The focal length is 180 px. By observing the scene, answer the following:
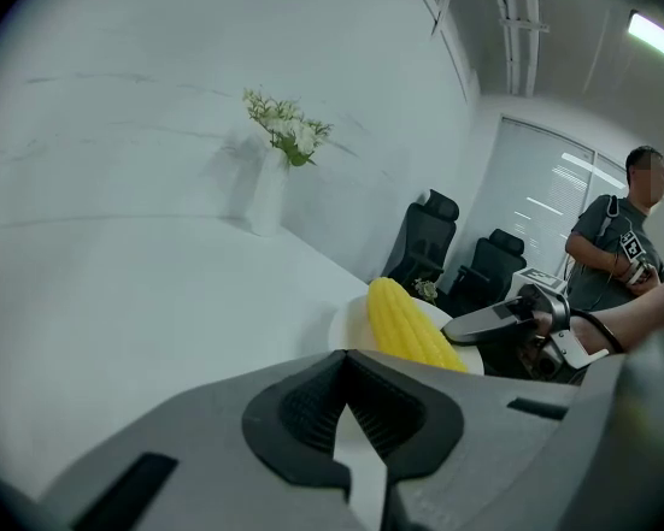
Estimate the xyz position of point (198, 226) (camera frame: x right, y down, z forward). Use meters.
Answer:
(-0.312, -0.088, 0.369)

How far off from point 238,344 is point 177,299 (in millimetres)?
101

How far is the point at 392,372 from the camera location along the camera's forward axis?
7.8 centimetres

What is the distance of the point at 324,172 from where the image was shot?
622mm

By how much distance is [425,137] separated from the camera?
0.94 m

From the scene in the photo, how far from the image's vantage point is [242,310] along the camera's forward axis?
207 millimetres

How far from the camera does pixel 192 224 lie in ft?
1.20

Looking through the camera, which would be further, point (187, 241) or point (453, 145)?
point (453, 145)

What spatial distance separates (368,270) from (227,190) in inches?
37.76

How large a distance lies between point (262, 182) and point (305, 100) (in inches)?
12.98

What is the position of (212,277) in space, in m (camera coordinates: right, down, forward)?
(-0.173, 0.018, 0.239)

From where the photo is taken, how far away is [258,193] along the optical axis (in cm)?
39.3

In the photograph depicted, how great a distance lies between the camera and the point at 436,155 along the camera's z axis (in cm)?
113.3

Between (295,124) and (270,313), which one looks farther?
(295,124)

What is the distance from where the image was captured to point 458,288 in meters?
1.47

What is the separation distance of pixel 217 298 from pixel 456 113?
6.452 ft

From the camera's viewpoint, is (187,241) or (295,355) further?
(187,241)
